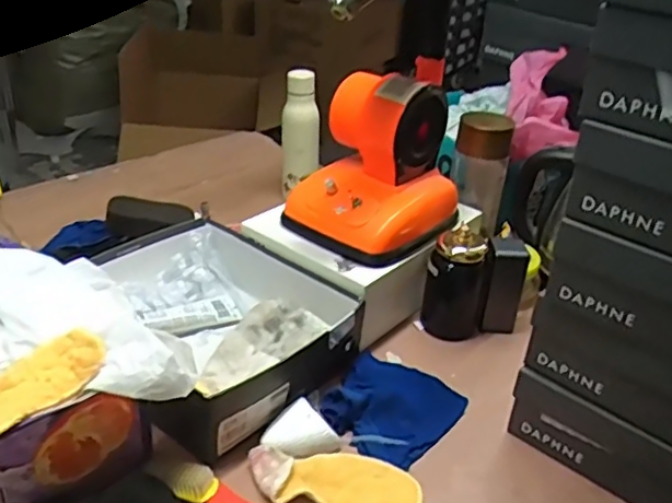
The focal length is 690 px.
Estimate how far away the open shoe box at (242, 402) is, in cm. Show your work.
Edges: (148, 404), (361, 328)
Physical span ≈ 28.1 cm
Span in pixels = √((361 - 148)² + (404 - 328)²) = 226 px
Depth = focal length · physical span / span in pixels = 690 · 28.1 / 226 = 85.8 cm
